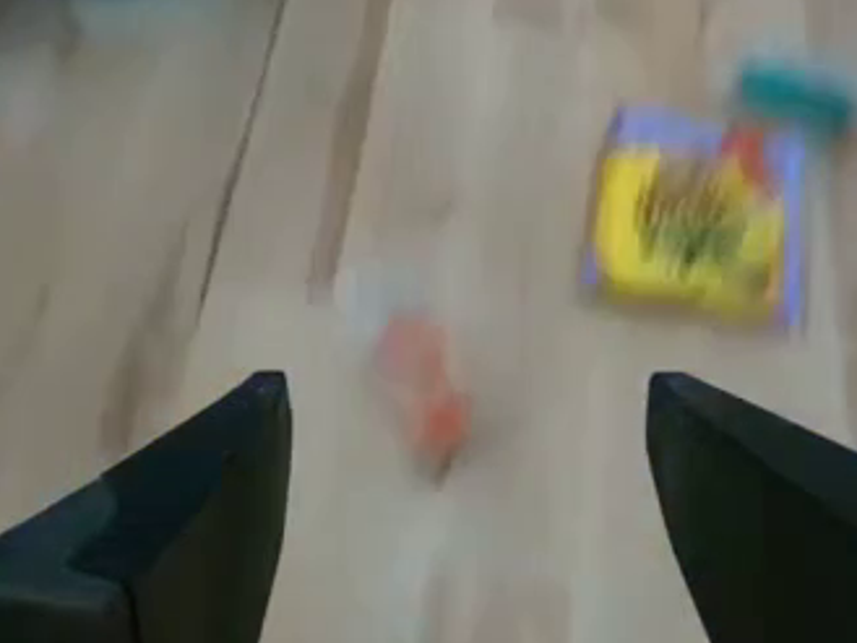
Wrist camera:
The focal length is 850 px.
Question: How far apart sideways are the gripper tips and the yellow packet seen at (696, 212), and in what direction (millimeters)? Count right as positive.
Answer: 98

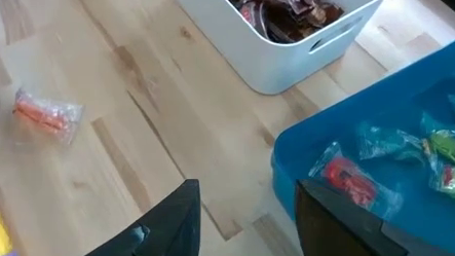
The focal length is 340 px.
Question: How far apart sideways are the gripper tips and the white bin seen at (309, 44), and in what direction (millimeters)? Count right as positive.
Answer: 55

